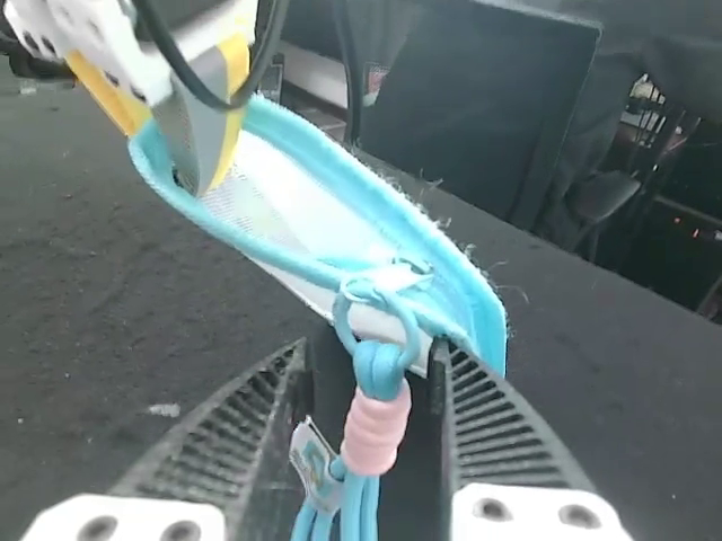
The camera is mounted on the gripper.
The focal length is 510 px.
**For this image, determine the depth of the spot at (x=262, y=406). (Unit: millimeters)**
about 105 mm

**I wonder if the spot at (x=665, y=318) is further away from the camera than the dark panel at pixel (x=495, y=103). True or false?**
false

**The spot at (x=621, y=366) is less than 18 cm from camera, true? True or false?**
false

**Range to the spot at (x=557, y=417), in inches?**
about 11.7 in

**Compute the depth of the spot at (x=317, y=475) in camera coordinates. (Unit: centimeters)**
about 14.1 cm

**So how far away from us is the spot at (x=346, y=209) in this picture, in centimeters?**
about 14.8 cm

